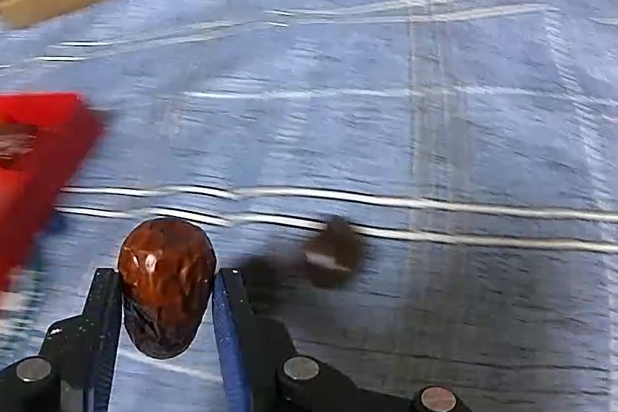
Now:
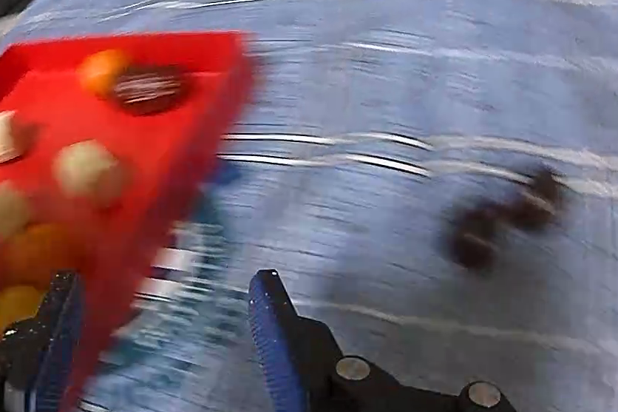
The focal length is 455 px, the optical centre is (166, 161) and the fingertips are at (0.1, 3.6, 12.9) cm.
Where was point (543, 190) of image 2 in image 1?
[335, 240]
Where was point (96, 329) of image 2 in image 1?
out of view
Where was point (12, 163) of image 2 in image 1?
out of view
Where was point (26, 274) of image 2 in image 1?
out of view
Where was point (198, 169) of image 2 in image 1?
[36, 220]
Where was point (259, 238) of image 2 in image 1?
[71, 285]
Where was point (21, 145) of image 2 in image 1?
out of view
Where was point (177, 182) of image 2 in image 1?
[17, 233]
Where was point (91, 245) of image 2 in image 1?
out of view
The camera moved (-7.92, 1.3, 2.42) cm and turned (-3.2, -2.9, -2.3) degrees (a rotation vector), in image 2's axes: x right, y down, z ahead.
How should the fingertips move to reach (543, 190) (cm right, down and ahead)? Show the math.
Match in image 1: (335, 240)
Lens distortion: too large to triangulate
Estimated depth: about 14.2 cm
Right of the camera: about 15.8 cm
Down from the camera: about 1.2 cm
From the fingertips = (right, down, depth) - fingertips = (15.8, 1.2, 14.2) - (0.1, 3.6, 12.9) = (15.7, -2.4, 1.3) cm
Between the fingers? no
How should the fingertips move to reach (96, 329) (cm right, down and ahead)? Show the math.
Match in image 1: out of view, so can't triangulate
Estimated depth: about 17.7 cm
Right of the camera: about -2.9 cm
Down from the camera: about 6.9 cm
From the fingertips = (right, down, depth) - fingertips = (-2.9, 6.9, 17.7) - (0.1, 3.6, 12.9) = (-3.0, 3.3, 4.8) cm
Between the fingers? no
